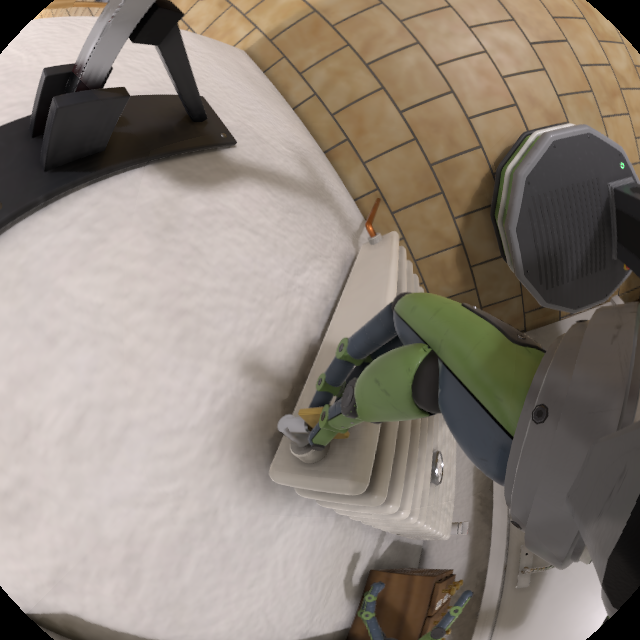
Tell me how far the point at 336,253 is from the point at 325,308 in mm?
181

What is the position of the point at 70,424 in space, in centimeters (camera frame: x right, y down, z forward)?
(-19.4, 8.1, 11.3)

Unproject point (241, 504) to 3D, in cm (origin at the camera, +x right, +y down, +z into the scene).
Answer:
(-8.6, 20.2, 21.3)

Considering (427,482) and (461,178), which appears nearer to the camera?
(427,482)

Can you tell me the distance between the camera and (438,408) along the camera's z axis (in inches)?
2.83

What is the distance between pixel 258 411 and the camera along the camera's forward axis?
279 millimetres

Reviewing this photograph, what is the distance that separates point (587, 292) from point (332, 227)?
0.898m

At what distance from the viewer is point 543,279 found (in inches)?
21.85

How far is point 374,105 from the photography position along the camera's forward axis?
0.612 metres

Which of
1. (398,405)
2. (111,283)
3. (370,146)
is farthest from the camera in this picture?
(370,146)

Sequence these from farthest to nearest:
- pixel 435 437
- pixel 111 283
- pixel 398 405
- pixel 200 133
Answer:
1. pixel 435 437
2. pixel 200 133
3. pixel 111 283
4. pixel 398 405

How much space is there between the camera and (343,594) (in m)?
0.256

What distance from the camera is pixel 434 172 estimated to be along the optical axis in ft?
2.310

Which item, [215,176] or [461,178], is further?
[461,178]

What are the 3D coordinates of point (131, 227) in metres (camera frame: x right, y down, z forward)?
(-0.197, -0.097, 0.198)

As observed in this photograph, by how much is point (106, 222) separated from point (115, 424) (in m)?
0.191

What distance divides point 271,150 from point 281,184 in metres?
0.108

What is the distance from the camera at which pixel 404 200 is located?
2.636 feet

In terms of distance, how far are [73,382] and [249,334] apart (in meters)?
0.211

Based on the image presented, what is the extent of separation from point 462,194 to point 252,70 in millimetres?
863

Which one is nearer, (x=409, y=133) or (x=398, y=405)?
(x=398, y=405)

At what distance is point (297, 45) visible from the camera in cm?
50.1

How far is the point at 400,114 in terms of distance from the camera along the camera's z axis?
1.999 feet
